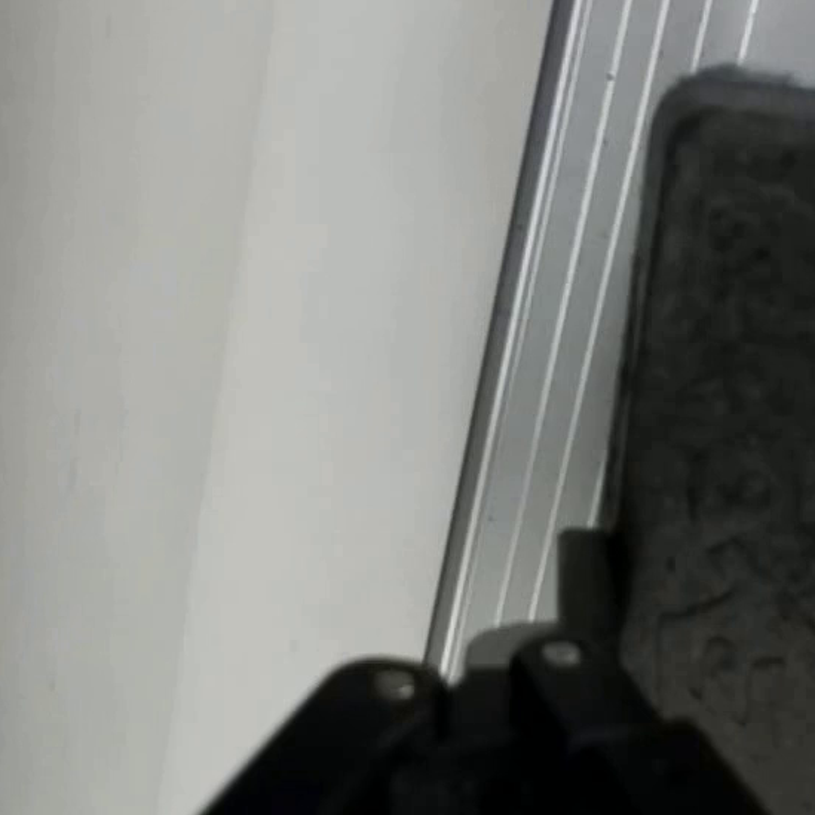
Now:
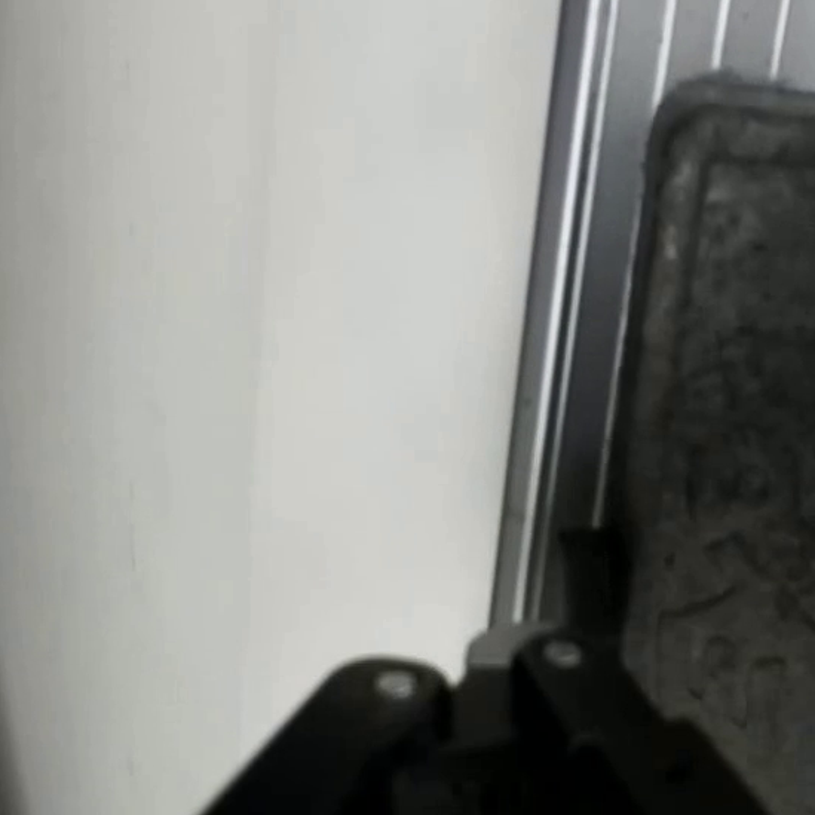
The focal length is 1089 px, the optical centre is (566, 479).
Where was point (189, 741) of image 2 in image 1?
[124, 645]
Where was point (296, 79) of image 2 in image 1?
[295, 37]
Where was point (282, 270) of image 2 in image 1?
[266, 203]
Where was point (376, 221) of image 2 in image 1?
[362, 159]
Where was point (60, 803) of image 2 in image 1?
out of view
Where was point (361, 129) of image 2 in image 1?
[355, 81]
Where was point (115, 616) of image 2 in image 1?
[52, 537]
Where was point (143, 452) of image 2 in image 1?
[101, 376]
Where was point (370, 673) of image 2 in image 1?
on the gripper
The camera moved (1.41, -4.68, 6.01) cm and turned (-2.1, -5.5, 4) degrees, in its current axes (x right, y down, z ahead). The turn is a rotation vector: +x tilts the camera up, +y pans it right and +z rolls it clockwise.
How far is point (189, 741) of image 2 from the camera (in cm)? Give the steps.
Match in image 1: (124, 645)
Lens distortion: small
Corrected for the turn = (124, 645) rotated by (2.1, 5.5, -4) degrees = (254, 625)
Shift in y = 625 - 741 = -116 px
Pixels from centre = 625 - 479 = 146 px
Depth = (focal length * move down - pixels from centre * move ahead) / shift = (1089 * (-4.68) - 146 * 6.01) / (-116) = (-5096.52 - 877.46) / (-116) = -5973.98 / (-116) = 51.5 cm
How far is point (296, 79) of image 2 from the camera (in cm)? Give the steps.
Match in image 1: (295, 37)
Lens distortion: small
Corrected for the turn = (295, 37) rotated by (2.1, 5.5, -4) degrees = (369, 16)
Shift in x = 369 - 296 = 73 px
Pixels from centre = 369 - 566 = -197 px
Depth = (focal length * move right - pixels from centre * move ahead) / shift = (1089 * 1.41 - (-197) * 6.01) / 73 = (1535.49 - (-1183.97)) / 73 = 2719.46 / 73 = 37.3 cm
